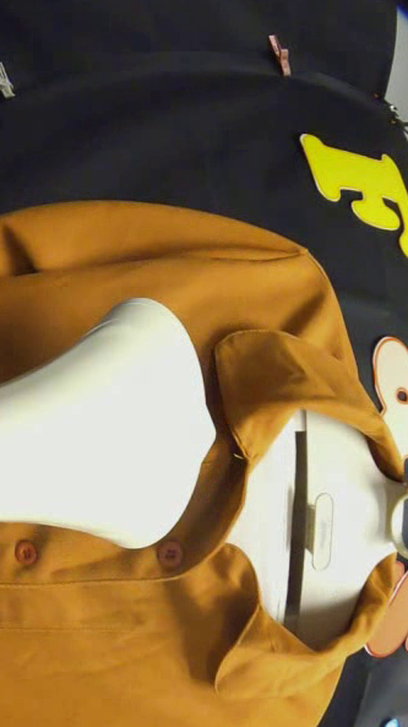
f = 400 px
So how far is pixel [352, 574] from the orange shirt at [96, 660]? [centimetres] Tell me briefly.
approx 21.0 cm
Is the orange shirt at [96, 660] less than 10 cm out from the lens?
No
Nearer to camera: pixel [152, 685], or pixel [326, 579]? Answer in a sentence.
The nearer one is pixel [152, 685].
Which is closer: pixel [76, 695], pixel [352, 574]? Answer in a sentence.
It's pixel [76, 695].
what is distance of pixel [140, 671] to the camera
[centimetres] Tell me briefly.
Roughly 19.2 cm.
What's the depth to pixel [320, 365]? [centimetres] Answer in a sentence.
The camera is 23.5 cm from pixel [320, 365].
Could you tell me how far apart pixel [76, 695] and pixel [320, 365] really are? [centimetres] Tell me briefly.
~27.5 cm
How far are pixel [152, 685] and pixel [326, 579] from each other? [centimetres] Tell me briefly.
roughly 14.9 cm
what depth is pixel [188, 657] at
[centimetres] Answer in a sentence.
Its depth is about 19.7 cm.
